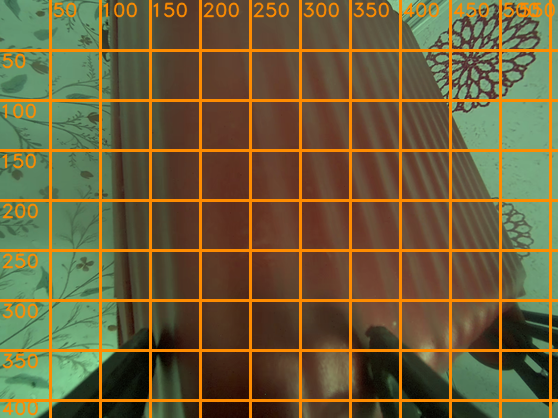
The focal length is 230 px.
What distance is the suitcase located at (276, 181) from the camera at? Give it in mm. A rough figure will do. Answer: 97
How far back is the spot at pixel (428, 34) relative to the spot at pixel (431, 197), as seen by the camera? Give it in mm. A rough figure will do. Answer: 439
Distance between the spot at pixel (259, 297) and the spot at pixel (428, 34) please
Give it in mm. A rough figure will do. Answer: 792
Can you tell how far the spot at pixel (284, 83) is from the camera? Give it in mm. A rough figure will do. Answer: 114
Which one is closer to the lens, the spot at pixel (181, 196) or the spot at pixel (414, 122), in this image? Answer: spot at pixel (181, 196)
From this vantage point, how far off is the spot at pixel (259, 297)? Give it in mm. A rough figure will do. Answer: 83
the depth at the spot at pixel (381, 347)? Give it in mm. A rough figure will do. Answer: 80
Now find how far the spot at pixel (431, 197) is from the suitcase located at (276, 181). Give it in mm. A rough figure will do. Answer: 133
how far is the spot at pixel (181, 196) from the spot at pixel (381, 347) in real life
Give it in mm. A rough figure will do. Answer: 86
